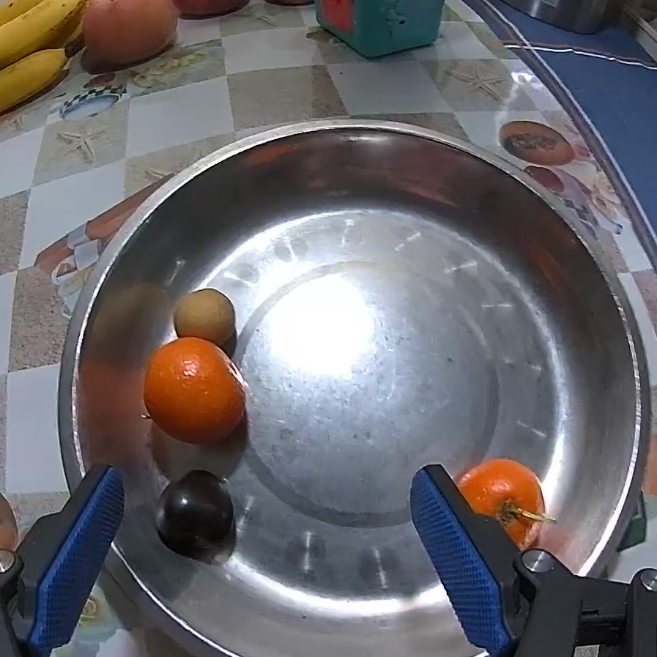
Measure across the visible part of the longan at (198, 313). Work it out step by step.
Real span ≈ 2.6 cm
Edge pixels: (174, 307), (235, 323)
Span in pixels = √((235 − 174)² + (323 − 307)²) = 63 px
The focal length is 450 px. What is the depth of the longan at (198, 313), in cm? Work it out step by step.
Depth = focal length × real span / span in pixels = 450 × 2.6 / 63 = 18.6 cm
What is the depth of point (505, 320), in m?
0.181
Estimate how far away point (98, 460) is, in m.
0.157
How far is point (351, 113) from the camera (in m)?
0.233
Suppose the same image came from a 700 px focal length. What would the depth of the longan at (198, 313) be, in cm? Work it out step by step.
Depth = focal length × real span / span in pixels = 700 × 2.6 / 63 = 28.9 cm
